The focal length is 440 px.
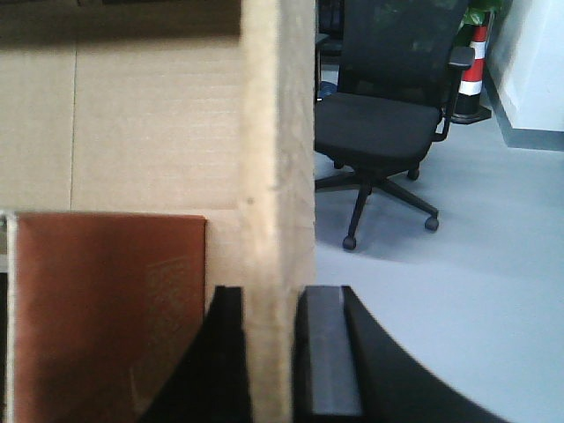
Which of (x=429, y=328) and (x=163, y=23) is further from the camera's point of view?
(x=429, y=328)

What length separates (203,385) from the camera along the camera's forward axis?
0.07 meters

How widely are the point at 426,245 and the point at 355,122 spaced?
0.52 m

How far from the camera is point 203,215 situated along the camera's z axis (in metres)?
0.27

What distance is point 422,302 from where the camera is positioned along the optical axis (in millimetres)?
1384

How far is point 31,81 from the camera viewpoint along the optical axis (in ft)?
0.96

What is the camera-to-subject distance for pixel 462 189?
1874 millimetres

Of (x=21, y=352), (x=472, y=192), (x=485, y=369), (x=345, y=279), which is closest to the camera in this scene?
(x=21, y=352)

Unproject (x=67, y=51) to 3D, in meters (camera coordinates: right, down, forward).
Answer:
(-0.141, -0.096, 0.288)

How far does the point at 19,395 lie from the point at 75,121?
194 mm

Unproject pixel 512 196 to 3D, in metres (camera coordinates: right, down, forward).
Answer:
(0.947, -0.003, 1.807)

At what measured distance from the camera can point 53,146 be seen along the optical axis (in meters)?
0.29

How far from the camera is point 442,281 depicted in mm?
1451

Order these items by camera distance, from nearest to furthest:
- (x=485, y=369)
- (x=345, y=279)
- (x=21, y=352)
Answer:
(x=21, y=352)
(x=485, y=369)
(x=345, y=279)

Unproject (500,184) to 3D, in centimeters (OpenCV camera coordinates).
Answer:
(93.4, -5.6, 188.4)

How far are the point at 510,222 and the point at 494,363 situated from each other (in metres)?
0.65

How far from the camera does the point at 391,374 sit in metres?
0.07

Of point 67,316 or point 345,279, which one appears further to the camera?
point 345,279

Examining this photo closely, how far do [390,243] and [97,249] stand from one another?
1.50 meters

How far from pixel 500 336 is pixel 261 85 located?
142.7 centimetres

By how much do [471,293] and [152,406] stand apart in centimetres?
150.2

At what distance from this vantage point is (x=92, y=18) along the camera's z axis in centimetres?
28.8

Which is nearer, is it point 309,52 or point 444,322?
point 309,52
